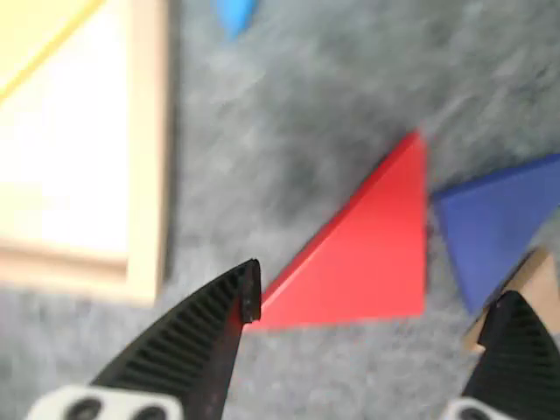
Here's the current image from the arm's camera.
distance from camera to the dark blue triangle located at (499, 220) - 130 millimeters
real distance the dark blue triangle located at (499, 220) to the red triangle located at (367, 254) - 44 millimeters
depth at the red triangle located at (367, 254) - 135 millimeters
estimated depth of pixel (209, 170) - 133 millimeters
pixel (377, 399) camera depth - 175 millimeters
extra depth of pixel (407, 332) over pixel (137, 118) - 41 millimeters
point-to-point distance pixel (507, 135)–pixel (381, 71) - 46 millimeters
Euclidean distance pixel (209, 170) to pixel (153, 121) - 24 millimeters
